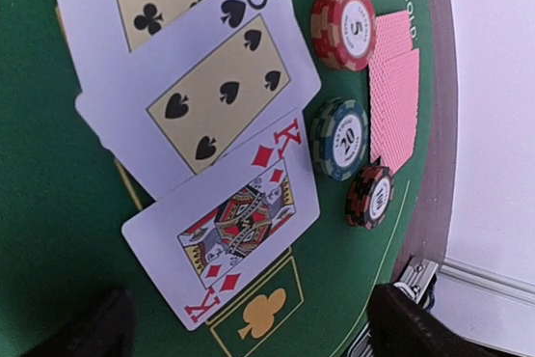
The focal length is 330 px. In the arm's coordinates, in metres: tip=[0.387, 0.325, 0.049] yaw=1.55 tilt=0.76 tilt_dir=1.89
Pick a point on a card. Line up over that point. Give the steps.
Card: pixel (205, 240)
Spot straight below the gripper: (196, 267)
Offset right in the image ≈ 0.005 m
Offset up in the image ≈ 0.010 m
Image right, in the arm's axes = (cos(yaw), sin(yaw)) = (cos(1.55), sin(1.55)) = (0.021, 1.000)
Image up, in the arm's axes = (-sin(yaw), cos(yaw)) = (-1.000, 0.021)
Move = offset right · image right + offset up · image up = 0.005 · (0.021, 1.000) + 0.010 · (-1.000, 0.021) = (-0.010, 0.005) m
Goal = tip + move = (0.387, 0.325) + (-0.010, 0.005) = (0.377, 0.330) m
Distance to move = √((-0.010)² + 0.005²) = 0.011 m
Lined up already (within 0.02 m)? 0.011 < 0.02, so yes
